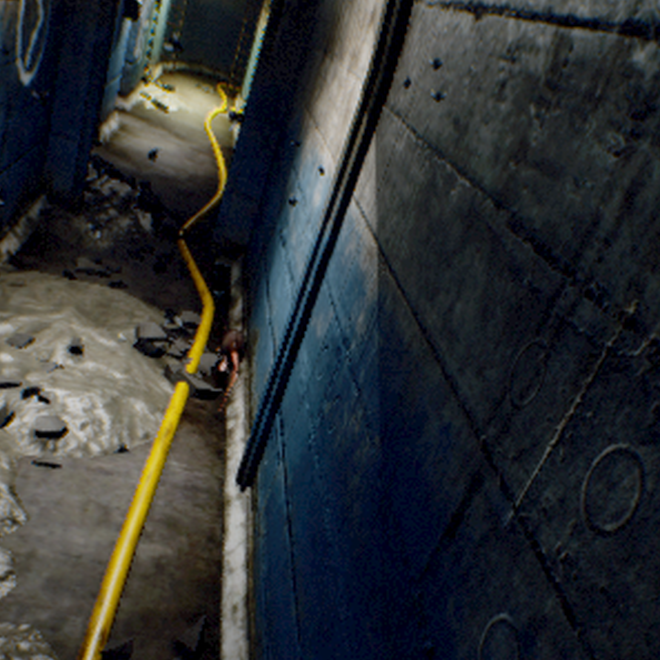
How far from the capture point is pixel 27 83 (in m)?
5.07

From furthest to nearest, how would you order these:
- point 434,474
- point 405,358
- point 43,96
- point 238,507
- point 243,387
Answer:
point 243,387 → point 238,507 → point 43,96 → point 405,358 → point 434,474

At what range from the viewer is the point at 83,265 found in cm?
545

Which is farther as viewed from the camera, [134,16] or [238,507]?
[134,16]

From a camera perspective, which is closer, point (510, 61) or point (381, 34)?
point (510, 61)

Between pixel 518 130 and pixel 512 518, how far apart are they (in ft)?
2.67

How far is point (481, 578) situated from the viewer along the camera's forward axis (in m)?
1.11

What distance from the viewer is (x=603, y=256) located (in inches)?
42.3

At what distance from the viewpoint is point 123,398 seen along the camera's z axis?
12.6ft

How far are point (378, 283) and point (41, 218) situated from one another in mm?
4549

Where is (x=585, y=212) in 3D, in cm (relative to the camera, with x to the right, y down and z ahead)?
(41, -18, 116)

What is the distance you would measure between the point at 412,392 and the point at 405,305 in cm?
31

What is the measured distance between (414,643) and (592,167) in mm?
892

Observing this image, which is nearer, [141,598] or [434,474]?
[434,474]

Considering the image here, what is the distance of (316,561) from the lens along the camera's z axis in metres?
2.02

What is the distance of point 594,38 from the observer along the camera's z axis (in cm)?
129

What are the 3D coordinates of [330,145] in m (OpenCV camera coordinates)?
(0.01, -0.86, 3.69)

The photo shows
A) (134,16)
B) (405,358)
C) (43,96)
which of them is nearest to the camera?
(405,358)

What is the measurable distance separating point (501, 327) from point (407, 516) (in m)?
0.46

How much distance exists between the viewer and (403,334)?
1847 millimetres

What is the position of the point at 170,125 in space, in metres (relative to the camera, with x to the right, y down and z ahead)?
(-2.35, -2.91, 11.50)

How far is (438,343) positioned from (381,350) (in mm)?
408

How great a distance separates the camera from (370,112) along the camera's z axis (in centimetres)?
279
